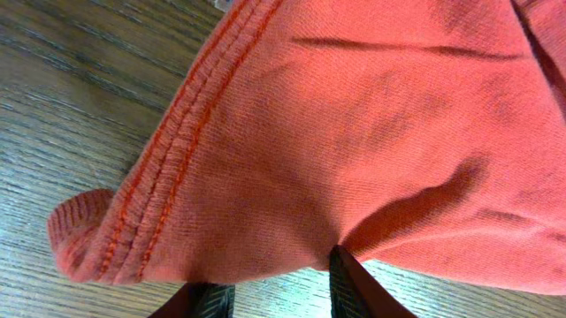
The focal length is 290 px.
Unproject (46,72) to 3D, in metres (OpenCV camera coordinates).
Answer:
(-0.065, -0.024, 0.077)

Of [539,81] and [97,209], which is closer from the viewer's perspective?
[97,209]

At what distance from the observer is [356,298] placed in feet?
0.21

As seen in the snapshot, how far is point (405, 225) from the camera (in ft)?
0.35

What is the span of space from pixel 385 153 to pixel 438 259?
5.4cm

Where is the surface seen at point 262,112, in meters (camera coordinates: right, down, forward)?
(-0.007, -0.014, 0.086)

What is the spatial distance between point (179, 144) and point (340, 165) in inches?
1.98

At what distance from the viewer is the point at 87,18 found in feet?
0.25

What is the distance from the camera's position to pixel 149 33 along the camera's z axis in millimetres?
80

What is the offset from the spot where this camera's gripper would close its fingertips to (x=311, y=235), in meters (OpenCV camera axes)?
(0.010, -0.008, 0.003)

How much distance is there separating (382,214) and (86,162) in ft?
0.33

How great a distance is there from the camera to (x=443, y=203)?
108 mm

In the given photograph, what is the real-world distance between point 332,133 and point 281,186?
24 mm

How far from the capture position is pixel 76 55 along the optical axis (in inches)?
3.06

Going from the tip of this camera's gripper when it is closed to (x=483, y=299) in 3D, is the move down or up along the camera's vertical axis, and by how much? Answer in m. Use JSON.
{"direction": "down", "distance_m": 0.030}

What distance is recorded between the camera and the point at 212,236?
0.284 feet

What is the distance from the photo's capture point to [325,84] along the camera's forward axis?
0.293ft

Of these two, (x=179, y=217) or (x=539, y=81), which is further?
(x=539, y=81)

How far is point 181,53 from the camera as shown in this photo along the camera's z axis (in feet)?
0.27

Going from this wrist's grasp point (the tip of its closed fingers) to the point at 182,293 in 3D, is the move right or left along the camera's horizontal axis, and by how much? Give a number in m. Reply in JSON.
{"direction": "left", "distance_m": 0.022}

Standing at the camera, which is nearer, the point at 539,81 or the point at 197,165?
the point at 197,165

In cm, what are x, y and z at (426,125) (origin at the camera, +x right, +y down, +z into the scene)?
(5.0, -1.2, 10.0)

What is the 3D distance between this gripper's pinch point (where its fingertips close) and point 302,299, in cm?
2.6

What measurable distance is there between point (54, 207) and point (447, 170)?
132mm

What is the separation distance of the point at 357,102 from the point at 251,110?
0.114 ft
